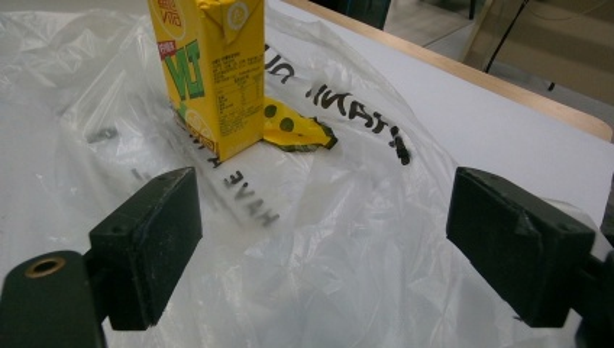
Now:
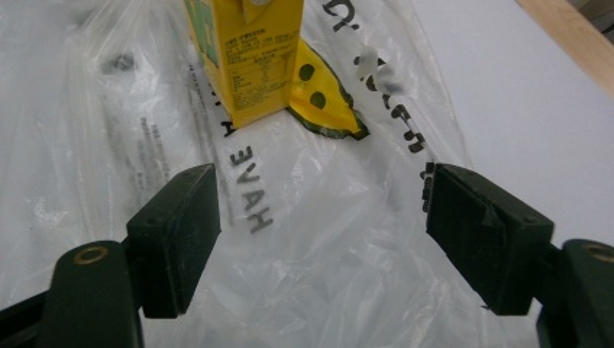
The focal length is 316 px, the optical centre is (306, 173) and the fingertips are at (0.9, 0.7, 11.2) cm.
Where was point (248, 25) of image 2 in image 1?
[228, 47]
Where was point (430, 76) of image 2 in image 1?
[374, 79]
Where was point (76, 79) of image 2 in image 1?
[66, 146]
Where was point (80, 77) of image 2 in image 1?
[71, 144]
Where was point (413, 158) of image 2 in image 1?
[379, 136]
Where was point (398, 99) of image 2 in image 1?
[351, 99]
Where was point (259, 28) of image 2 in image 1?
[235, 51]
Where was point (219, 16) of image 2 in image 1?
[207, 39]
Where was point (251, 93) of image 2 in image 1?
[233, 116]
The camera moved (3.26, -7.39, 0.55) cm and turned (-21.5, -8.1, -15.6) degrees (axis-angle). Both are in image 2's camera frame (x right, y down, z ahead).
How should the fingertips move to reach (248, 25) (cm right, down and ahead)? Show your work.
Same point in image 1: (228, 47)
Lens distortion: small
With the camera's turn undone = (228, 47) rotated by (21.5, 8.1, 15.6) degrees = (324, -134)
Parallax in y = -134 - 25 = -159 px
Pixels from centre = -134 - 173 = -307 px
Depth = (focal length × move down - pixels from centre × move ahead) / parallax = (316 × (-7.39) - (-307) × 0.55) / (-159) = (-2335.24 - (-168.85)) / (-159) = -2166.39 / (-159) = 13.6 cm
Right of the camera = (x - centre x) × depth / focal length = (248 - 306) × 13.6 / 316 = -2.5 cm
Down from the camera = (y - centre y) × depth / focal length = (25 - 173) × 13.6 / 316 = -6.4 cm
From the fingertips = (right, down, depth) - fingertips = (-2.5, -6.4, 13.6) - (0.9, 0.7, 11.2) = (-3.4, -7.1, 2.4) cm
Would closing now pinch that exact spot? no
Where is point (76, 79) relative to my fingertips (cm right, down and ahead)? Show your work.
Same point in image 1: (66, 146)
Lens distortion: small
With the camera's turn undone = (66, 146) rotated by (21.5, 8.1, 15.6) degrees = (134, -38)
Parallax in y = -38 - 79 = -117 px
Pixels from centre = -38 - 173 = -211 px
Depth = (focal length × move down - pixels from centre × move ahead) / parallax = (316 × (-7.39) - (-211) × 0.55) / (-117) = (-2335.24 - (-116.05)) / (-117) = -2219.19 / (-117) = 19.0 cm
Right of the camera ≈ -14.0 cm
Down from the camera ≈ -5.8 cm
From the fingertips = (right, down, depth) - fingertips = (-14.0, -5.8, 19.0) - (0.9, 0.7, 11.2) = (-14.9, -6.5, 7.8) cm
Would closing now pinch that exact spot? no
